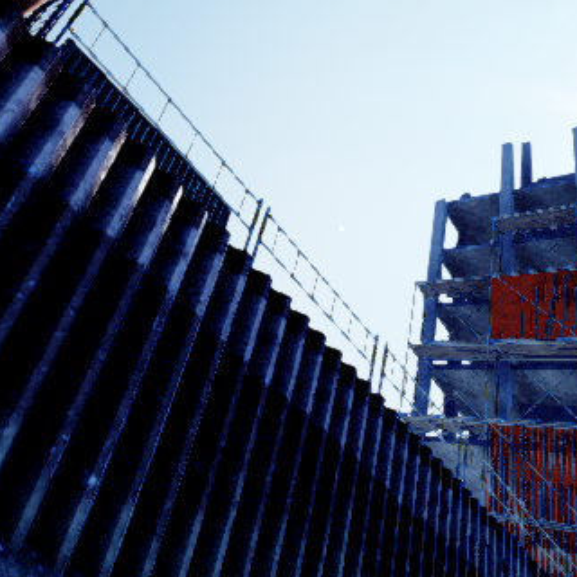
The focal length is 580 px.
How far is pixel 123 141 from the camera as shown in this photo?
5.96m

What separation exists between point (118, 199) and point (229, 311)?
6.73 feet

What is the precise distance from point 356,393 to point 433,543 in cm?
334

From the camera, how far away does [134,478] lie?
558 centimetres

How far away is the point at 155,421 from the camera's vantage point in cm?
587

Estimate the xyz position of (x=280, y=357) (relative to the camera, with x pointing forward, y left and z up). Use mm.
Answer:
(8066, 179, -890)

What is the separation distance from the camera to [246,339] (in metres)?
7.29

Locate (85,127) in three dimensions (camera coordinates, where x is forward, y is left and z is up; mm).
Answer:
(5533, 2097, 1668)

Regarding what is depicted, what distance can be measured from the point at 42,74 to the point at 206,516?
4954mm

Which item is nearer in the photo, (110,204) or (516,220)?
(110,204)

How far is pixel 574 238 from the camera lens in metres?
34.9

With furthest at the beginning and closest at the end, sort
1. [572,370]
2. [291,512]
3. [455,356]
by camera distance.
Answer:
[455,356]
[572,370]
[291,512]

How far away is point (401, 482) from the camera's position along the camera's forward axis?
34.0 feet

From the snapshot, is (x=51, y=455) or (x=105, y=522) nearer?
(x=51, y=455)

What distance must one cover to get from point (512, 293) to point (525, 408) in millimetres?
6922

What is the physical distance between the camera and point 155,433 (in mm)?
5860

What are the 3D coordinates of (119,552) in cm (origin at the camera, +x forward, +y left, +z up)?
(555, 162, -244)

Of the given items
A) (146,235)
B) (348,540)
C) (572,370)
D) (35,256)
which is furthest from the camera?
(572,370)

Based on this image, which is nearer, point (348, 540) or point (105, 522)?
point (105, 522)

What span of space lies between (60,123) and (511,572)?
13.6 m

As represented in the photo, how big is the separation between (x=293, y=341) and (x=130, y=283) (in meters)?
3.07

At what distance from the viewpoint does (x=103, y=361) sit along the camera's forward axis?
5.41 m

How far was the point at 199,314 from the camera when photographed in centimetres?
656
